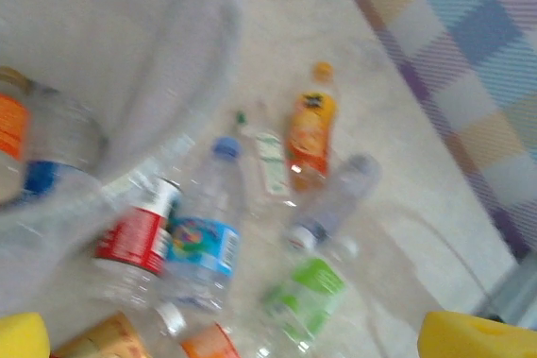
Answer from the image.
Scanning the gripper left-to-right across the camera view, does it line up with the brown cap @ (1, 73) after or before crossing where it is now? before
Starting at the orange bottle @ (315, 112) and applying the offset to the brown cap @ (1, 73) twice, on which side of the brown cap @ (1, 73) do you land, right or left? left
